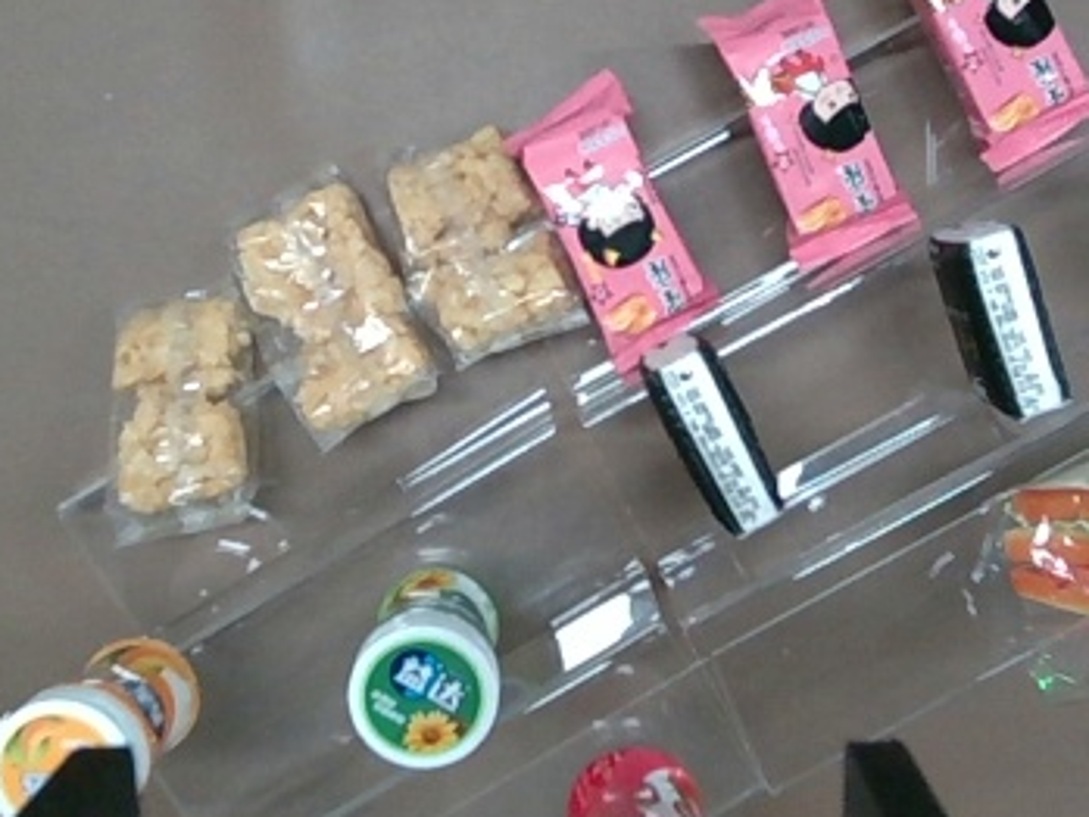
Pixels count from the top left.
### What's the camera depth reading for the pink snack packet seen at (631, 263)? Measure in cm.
Approximately 53.0 cm.

